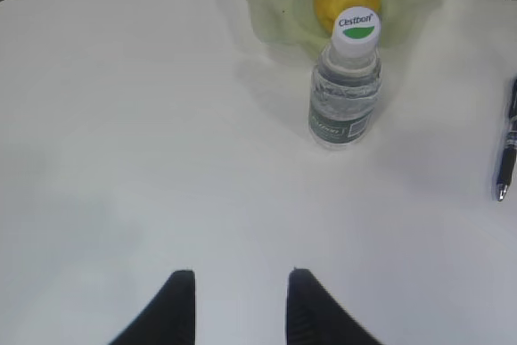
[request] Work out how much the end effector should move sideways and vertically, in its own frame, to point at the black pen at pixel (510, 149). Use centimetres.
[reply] Right by 26.6 centimetres; down by 4.7 centimetres
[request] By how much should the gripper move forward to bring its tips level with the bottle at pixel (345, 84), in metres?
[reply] 0.252 metres
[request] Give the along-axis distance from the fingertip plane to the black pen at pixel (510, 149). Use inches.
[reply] 12.3 inches
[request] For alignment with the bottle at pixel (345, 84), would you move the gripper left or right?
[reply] Right
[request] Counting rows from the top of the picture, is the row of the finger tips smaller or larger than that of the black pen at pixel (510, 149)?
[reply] Larger
